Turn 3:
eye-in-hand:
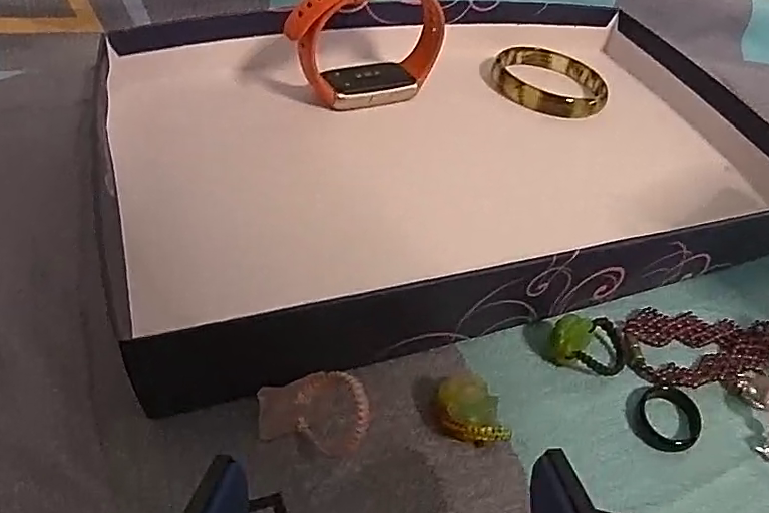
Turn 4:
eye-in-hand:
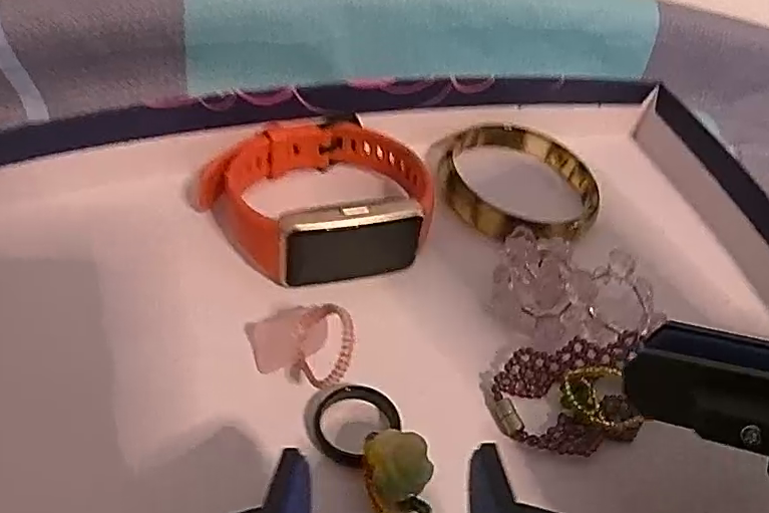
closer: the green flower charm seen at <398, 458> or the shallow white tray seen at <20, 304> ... the green flower charm
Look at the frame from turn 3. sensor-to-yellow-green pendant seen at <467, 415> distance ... 16 cm
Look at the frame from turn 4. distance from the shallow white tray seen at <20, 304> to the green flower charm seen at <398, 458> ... 12 cm
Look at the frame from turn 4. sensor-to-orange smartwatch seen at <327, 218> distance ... 17 cm
